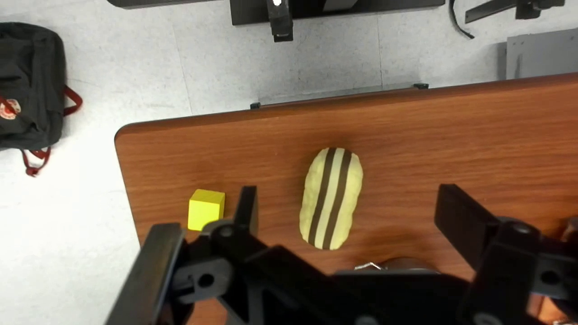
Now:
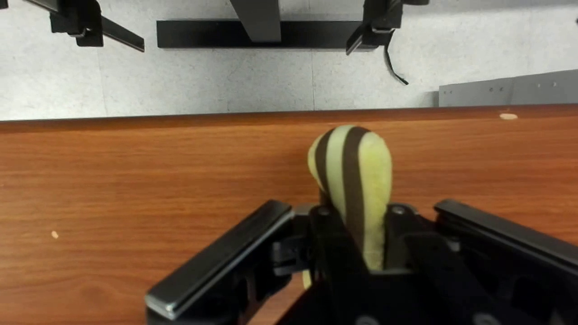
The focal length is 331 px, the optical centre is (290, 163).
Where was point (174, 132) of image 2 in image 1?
[400, 108]
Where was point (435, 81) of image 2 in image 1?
[500, 32]
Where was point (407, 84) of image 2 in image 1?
[472, 38]
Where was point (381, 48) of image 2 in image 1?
[446, 4]
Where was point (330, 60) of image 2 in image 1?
[395, 21]
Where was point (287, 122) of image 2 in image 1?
[486, 93]
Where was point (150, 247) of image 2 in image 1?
[378, 192]
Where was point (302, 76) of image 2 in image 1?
[369, 40]
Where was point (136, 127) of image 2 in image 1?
[372, 106]
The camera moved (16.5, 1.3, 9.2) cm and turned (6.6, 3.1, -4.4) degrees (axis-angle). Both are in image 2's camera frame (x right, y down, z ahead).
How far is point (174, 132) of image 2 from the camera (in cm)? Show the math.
Match in image 1: (400, 108)
Lens distortion: small
Without the rotation = (400, 108) rotated by (-6.6, -3.1, 4.4) degrees = (382, 155)
Shift in x = 382 - 174 = 208 px
Pixels from centre = 382 - 290 = 92 px
Depth = (focal length · move right - pixels from centre · move ahead) / shift = (331 · 16.5 - 92 · 9.2) / 208 = (5461.5 - 846.4) / 208 = 4615.1 / 208 = 22.2 cm
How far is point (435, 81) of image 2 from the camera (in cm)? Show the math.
Match in image 1: (500, 32)
Lens distortion: small
Without the rotation = (500, 32) rotated by (-6.6, -3.1, 4.4) degrees = (476, 92)
Shift in x = 476 - 435 = 41 px
Pixels from centre = 476 - 290 = 186 px
Depth = (focal length · move right - pixels from centre · move ahead) / shift = (331 · 16.5 - 186 · 9.2) / 41 = (5461.5 - 1711.2) / 41 = 3750.3 / 41 = 91.5 cm
